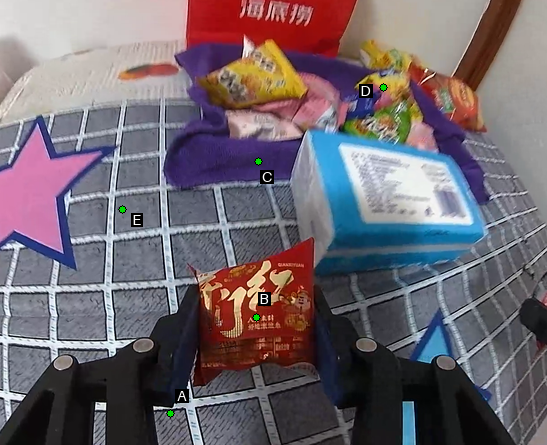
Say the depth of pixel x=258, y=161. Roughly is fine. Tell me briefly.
I'd estimate 21 centimeters.
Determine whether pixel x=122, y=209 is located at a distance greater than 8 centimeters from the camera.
Yes.
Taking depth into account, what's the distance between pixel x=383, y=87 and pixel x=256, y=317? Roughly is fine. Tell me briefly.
Looks like 32 centimeters.
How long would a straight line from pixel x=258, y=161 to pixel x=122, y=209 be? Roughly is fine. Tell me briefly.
Straight line: 11 centimeters.
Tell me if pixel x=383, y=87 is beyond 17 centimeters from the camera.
Yes.
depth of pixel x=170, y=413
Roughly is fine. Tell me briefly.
Pixel x=170, y=413 sits about 12 centimeters away.
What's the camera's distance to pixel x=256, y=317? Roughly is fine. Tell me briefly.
Estimated at 9 centimeters.
